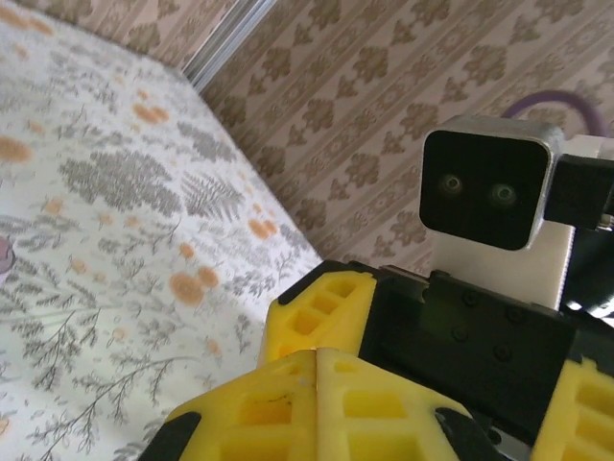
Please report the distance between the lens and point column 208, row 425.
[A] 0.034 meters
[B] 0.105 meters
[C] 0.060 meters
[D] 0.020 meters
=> [C]
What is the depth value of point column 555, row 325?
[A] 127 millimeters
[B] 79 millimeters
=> [A]
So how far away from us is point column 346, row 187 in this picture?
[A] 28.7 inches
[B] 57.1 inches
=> [A]
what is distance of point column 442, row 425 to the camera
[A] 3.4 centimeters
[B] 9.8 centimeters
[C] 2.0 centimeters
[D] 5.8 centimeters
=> [D]
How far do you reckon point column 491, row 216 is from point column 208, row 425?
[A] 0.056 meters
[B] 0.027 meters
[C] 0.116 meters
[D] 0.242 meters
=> [C]
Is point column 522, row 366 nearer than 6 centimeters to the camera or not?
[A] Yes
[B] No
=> [B]
